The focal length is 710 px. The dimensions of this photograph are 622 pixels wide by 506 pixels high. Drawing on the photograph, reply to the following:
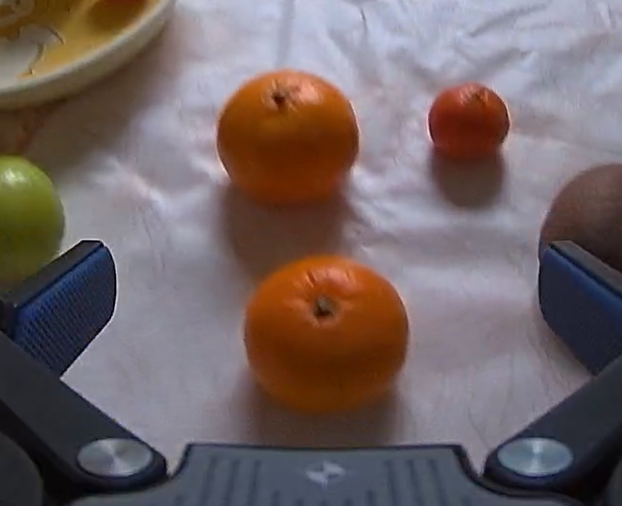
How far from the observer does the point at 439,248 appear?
11.79 inches

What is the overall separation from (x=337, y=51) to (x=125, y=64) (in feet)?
0.378

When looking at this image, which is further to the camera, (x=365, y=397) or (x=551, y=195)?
(x=551, y=195)

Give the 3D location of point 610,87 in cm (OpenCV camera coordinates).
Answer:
(15.4, -8.0, 33.8)

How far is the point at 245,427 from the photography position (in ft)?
0.864

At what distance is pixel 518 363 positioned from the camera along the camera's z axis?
0.270 meters

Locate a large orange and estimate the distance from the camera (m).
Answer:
(325, 333), 0.239 m

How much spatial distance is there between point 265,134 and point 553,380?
0.151m

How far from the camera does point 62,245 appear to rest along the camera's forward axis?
312mm

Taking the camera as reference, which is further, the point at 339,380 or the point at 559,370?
the point at 559,370

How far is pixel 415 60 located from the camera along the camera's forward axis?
14.01 inches

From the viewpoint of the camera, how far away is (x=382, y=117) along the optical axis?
0.339 meters

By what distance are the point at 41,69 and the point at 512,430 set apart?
0.975 feet

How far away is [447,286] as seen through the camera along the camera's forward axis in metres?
0.291

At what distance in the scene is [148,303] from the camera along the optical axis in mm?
293

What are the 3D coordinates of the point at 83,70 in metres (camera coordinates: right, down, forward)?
(-0.111, -0.085, 0.327)

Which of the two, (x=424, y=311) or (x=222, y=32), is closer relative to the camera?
(x=424, y=311)

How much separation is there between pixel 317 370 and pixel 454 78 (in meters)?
0.181

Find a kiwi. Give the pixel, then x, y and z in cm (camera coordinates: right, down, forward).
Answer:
(604, 218), at (11.3, -1.0, 26.2)

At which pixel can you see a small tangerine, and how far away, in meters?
(469,120), 0.306 meters
